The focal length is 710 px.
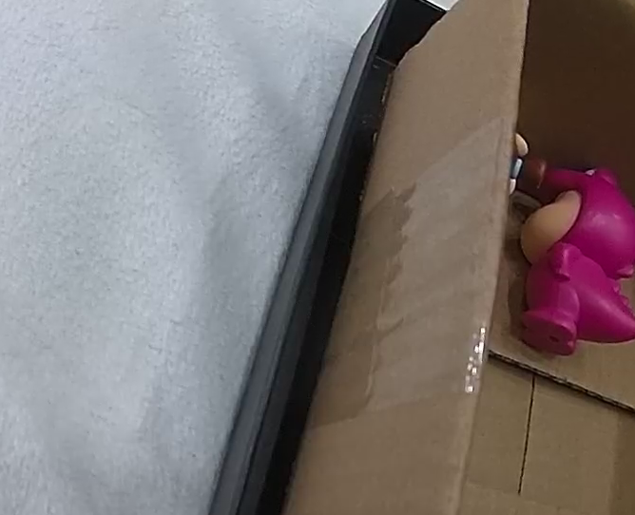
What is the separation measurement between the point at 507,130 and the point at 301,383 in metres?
0.090

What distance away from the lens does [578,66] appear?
195 millimetres

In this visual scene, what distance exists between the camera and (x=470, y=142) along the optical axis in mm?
137

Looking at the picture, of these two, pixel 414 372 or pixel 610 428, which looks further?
pixel 610 428

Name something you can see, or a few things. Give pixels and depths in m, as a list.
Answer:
- cardboard box (418, 343): 0.124 m

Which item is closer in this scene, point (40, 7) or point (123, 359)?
point (123, 359)

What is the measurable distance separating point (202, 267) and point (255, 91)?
68 millimetres

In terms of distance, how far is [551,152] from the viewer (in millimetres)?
227

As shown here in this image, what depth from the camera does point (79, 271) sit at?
0.190 meters

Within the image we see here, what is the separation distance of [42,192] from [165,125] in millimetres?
45

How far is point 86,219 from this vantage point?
19.6 centimetres

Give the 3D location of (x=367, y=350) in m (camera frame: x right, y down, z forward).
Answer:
(0.010, 0.019, 0.146)

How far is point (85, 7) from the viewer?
0.736 feet

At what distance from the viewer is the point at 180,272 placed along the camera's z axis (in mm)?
201

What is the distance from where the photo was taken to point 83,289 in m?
0.188

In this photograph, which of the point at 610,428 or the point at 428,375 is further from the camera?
the point at 610,428

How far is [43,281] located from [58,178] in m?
0.033

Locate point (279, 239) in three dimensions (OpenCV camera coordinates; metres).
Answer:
(-0.012, -0.005, 0.217)
